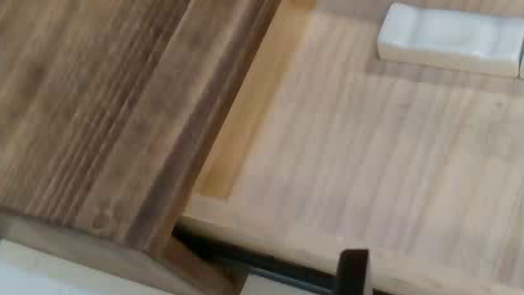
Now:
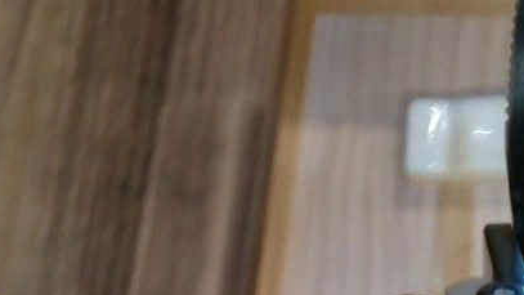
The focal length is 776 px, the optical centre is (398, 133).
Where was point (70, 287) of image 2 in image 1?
[136, 20]
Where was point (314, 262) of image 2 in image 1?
[296, 97]
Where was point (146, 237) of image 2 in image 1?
[194, 0]
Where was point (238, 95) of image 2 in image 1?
out of view
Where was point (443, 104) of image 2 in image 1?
[413, 9]
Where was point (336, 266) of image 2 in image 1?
[311, 102]
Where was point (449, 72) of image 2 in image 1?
out of view
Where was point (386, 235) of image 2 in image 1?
[352, 89]
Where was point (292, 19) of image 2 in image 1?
out of view
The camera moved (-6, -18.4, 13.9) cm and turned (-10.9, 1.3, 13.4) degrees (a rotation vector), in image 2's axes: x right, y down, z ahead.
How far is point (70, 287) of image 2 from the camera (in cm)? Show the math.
Same point in image 1: (136, 20)
Lens distortion: small
Corrected for the turn = (136, 20) rotated by (10.9, -1.3, -13.4) degrees = (68, -67)
Disparity in y = -67 - 287 = -354 px
Pixels from centre = -67 - 133 = -200 px
Depth = (focal length * move down - pixels from centre * move ahead) / disparity = (776 * (-18.4) - (-200) * 13.9) / (-354) = (-14278.4 - (-2780)) / (-354) = -11498.4 / (-354) = 32.5 cm
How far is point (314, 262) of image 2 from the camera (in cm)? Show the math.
Same point in image 1: (296, 97)
Lens distortion: small
Corrected for the turn = (296, 97) rotated by (10.9, -1.3, -13.4) degrees = (252, -25)
Disparity in y = -25 - 262 = -287 px
Pixels from centre = -25 - 133 = -158 px
Depth = (focal length * move down - pixels from centre * move ahead) / disparity = (776 * (-18.4) - (-158) * 13.9) / (-287) = (-14278.4 - (-2196.2)) / (-287) = -12082.2 / (-287) = 42.1 cm
